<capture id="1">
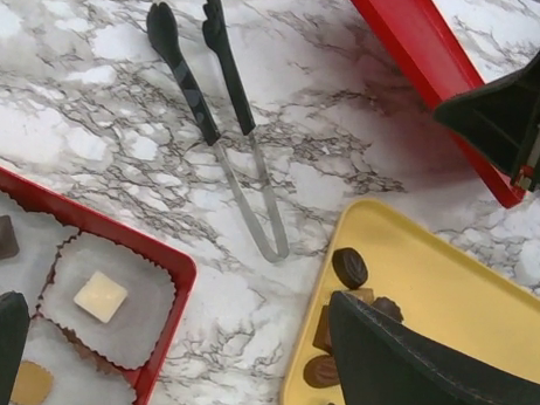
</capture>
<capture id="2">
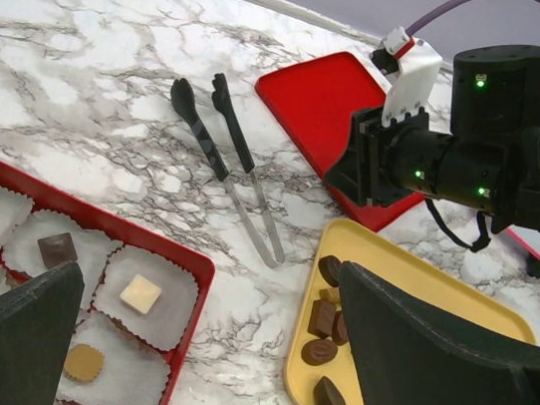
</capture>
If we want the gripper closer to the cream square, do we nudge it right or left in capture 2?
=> left
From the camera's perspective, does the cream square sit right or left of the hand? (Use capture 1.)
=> left
